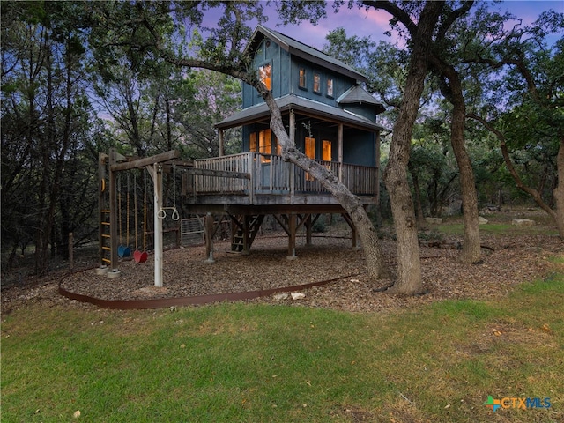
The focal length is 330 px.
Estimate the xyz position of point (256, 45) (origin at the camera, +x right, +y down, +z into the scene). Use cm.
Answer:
(-99, -632, 1266)

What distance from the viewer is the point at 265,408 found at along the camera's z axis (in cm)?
304

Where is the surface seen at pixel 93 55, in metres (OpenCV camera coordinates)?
(-5.65, -4.67, 9.99)

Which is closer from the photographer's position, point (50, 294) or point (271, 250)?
point (50, 294)

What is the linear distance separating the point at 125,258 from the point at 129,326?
22.7 ft

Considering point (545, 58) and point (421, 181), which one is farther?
point (421, 181)

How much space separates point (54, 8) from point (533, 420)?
10.7 metres

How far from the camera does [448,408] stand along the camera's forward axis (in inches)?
118

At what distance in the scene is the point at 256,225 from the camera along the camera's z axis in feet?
37.7

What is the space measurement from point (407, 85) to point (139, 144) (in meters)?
12.3

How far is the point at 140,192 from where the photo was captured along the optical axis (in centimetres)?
1552

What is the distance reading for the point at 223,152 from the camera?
12.0m

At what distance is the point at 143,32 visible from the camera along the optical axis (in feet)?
28.1

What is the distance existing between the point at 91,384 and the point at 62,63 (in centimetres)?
1089

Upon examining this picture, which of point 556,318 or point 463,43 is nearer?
point 556,318

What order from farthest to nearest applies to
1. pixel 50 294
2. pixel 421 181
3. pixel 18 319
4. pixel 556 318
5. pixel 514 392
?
pixel 421 181 > pixel 50 294 > pixel 18 319 > pixel 556 318 > pixel 514 392

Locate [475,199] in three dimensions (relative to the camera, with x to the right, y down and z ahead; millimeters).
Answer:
(4953, -305, 8523)

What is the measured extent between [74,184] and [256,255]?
27.0 feet

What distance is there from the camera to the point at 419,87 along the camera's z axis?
6301 millimetres

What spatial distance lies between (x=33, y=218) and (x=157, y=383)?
412 inches

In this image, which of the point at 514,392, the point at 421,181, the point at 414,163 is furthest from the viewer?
the point at 421,181

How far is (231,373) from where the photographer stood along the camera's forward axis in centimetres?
364

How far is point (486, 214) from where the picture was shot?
2178 centimetres
